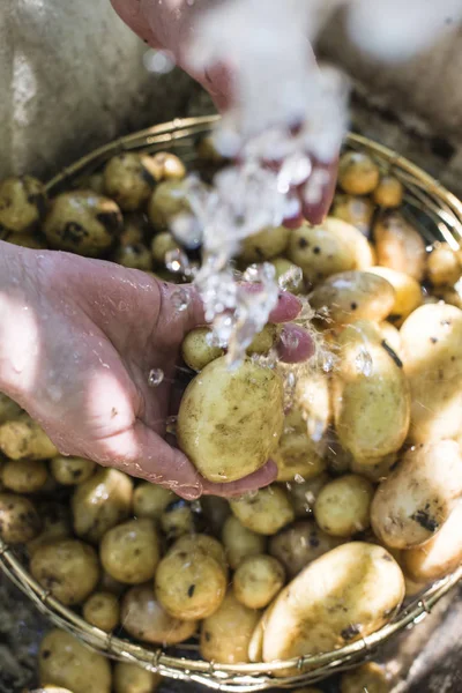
1. Depth to the potato at (370, 394), please. Round it.
0.47 meters
2. Of the spot at (388, 518) and the spot at (27, 113), which is a longer way from the camera?
the spot at (27, 113)
3. Which is the closer of the two, the yellow potato at (334, 602) or the spot at (307, 238)?
the yellow potato at (334, 602)
